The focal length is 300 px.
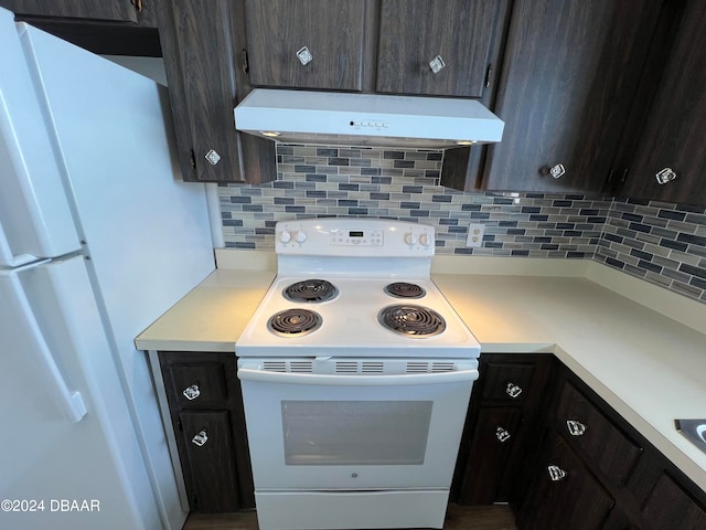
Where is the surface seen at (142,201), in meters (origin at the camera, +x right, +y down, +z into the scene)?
(-0.69, -0.21, 1.00)

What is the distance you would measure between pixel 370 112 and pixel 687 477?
1.13 metres

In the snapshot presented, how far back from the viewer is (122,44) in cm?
111

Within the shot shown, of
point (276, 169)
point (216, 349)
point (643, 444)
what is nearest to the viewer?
point (643, 444)

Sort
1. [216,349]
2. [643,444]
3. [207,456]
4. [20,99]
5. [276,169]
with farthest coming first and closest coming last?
1. [276,169]
2. [207,456]
3. [216,349]
4. [643,444]
5. [20,99]

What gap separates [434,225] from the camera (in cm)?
153

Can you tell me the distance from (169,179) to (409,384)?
114cm

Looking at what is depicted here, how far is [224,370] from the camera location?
3.44ft

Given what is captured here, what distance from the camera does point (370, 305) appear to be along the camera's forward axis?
1239 millimetres

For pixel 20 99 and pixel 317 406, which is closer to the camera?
pixel 20 99

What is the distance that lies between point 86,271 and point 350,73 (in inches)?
37.6

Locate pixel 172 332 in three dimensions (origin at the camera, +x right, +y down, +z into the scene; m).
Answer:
(-0.60, 0.23, 1.01)

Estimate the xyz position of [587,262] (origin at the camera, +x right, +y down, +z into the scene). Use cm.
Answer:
(124, -1, 160)

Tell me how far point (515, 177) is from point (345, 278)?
0.83 meters

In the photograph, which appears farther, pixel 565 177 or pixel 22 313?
pixel 565 177

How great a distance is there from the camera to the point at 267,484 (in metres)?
1.15

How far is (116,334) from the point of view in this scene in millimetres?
873

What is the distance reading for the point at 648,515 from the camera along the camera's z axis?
0.72 meters

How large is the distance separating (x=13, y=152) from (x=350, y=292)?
3.46ft

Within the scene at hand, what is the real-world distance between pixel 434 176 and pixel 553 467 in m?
1.23

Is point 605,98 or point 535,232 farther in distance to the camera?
point 535,232

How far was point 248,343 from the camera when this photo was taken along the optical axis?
3.11ft

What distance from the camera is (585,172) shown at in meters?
1.13
